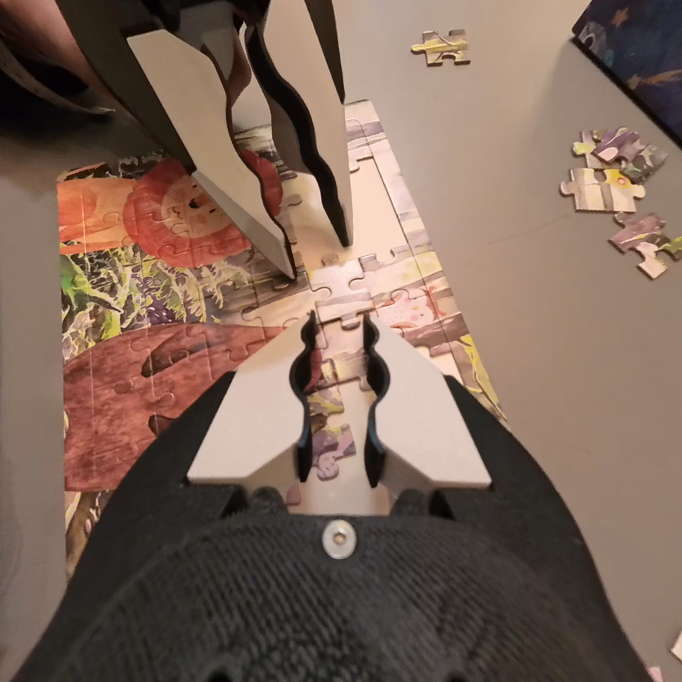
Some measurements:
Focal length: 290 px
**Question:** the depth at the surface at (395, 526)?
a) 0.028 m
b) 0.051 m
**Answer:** b

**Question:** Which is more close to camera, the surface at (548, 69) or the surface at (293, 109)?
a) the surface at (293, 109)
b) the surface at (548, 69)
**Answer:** a

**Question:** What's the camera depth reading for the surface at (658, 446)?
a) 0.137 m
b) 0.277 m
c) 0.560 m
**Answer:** a

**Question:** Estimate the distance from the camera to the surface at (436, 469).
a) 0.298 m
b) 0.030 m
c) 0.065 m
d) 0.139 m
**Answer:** c

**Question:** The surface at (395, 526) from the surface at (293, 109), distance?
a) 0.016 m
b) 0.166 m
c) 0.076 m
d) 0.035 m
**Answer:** b

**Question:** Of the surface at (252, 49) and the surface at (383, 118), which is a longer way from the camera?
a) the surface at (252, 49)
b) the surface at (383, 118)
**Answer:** b

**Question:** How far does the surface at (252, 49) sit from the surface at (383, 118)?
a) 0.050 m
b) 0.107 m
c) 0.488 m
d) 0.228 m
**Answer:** b

